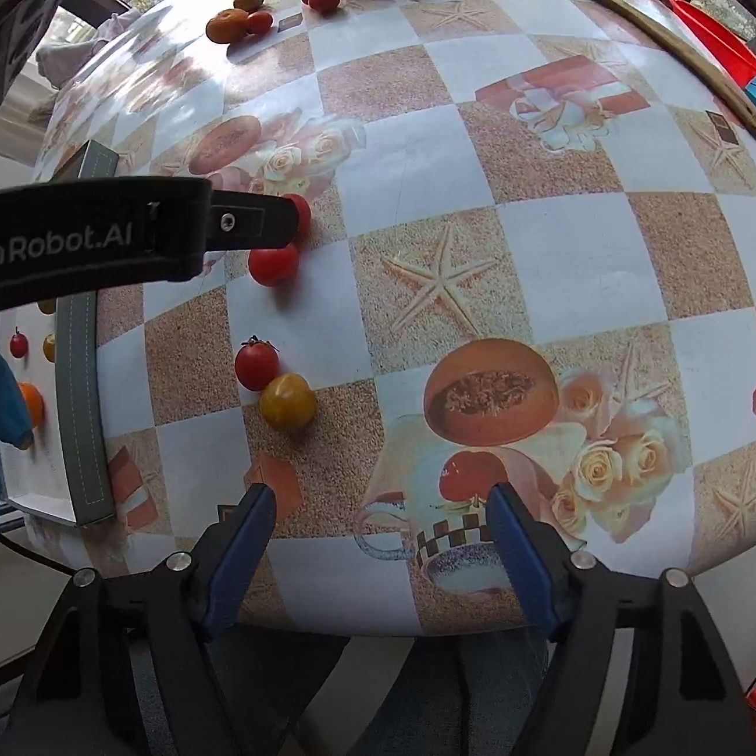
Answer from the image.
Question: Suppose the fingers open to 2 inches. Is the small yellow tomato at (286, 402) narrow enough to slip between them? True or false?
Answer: True

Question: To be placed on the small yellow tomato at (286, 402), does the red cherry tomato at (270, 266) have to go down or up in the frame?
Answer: down

